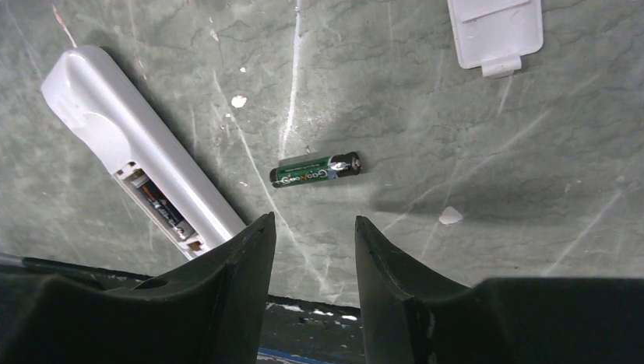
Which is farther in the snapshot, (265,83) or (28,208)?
(28,208)

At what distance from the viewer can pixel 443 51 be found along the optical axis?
0.366ft

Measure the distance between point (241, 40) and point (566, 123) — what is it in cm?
12.2

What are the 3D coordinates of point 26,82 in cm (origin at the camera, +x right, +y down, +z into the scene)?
(-17.2, -5.8, 19.6)

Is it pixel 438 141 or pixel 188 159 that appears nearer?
pixel 438 141

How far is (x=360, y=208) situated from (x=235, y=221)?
0.07 meters

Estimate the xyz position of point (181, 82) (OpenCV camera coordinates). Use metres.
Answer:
(-0.065, -0.046, 0.157)

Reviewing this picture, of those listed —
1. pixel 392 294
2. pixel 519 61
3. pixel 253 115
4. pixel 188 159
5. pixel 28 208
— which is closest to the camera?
pixel 392 294

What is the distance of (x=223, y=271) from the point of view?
0.274 feet

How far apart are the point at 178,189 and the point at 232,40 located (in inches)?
3.13

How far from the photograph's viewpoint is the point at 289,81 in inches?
5.41

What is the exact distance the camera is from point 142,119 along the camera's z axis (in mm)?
162

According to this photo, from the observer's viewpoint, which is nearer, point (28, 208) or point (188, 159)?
point (188, 159)

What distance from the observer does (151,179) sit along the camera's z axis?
0.557 feet

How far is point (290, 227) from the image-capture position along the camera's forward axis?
0.19 metres

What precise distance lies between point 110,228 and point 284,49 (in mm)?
212

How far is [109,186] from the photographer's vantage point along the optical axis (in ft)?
0.74

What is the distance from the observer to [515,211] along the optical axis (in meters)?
0.13

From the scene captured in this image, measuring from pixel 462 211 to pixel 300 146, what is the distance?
7.5 centimetres

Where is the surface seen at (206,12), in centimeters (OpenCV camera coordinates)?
(-4.6, -6.8, 13.3)

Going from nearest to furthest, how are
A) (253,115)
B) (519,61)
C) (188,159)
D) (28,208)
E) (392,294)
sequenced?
(392,294) → (519,61) → (253,115) → (188,159) → (28,208)

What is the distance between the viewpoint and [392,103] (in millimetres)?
127
